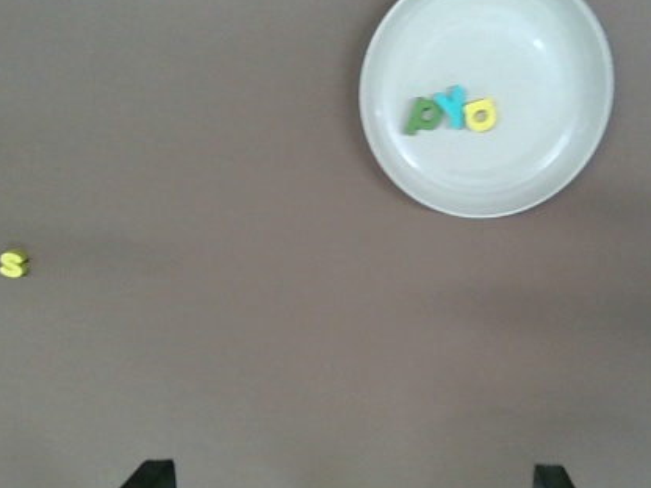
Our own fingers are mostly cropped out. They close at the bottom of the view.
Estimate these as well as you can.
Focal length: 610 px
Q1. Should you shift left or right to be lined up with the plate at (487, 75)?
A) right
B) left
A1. A

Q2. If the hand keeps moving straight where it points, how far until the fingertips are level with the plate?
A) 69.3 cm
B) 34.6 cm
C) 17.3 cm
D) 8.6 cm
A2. B

